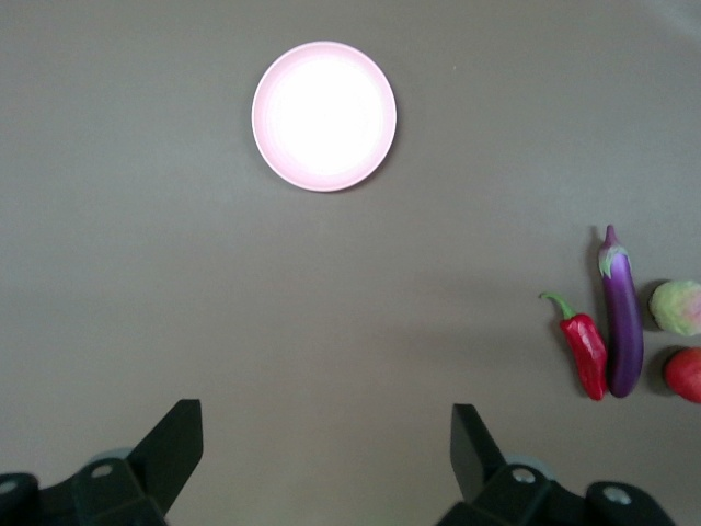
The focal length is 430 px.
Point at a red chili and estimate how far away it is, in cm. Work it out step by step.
Location: (587, 353)
Edge pixels: (562, 298), (606, 391)
Size in pixels = √((606 - 562)² + (391 - 298)²) = 103 px
True size ≈ 15.2 cm
Depth = focal length × true size / size in pixels = 430 × 15.2 / 103 = 63.5 cm
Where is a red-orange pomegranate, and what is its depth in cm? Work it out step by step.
Location: (685, 374)
Edge pixels: (682, 350), (682, 397)
Size in pixels = 397 - 350 = 47 px
True size ≈ 6.5 cm
Depth = focal length × true size / size in pixels = 430 × 6.5 / 47 = 59.5 cm
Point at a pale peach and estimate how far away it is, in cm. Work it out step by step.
Location: (678, 307)
Edge pixels: (674, 281), (674, 333)
Size in pixels = 333 - 281 = 52 px
True size ≈ 7.3 cm
Depth = focal length × true size / size in pixels = 430 × 7.3 / 52 = 60.4 cm
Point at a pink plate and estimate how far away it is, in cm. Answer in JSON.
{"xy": [324, 116], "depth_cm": 59.6}
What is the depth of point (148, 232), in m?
0.631
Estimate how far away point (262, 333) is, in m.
0.643
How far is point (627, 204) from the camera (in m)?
0.608
